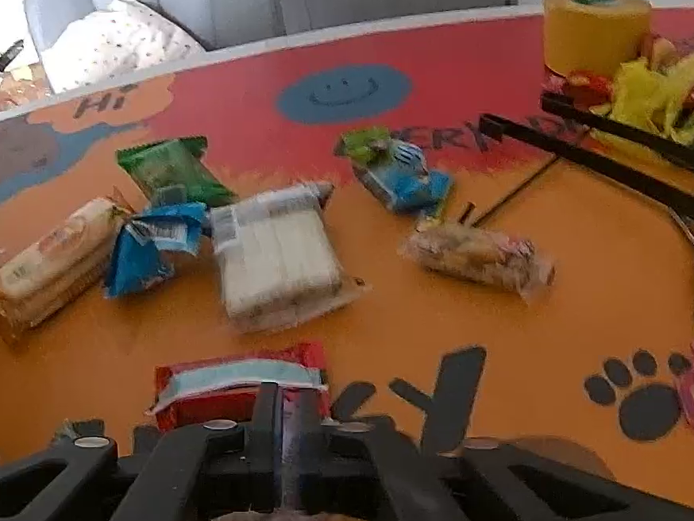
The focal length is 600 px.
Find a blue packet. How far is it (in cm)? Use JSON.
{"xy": [161, 232], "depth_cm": 27.4}
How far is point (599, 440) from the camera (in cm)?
18.1
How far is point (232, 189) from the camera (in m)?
0.344
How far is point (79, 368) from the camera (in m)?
0.261
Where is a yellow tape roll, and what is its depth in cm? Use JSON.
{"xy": [593, 28], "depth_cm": 32.9}
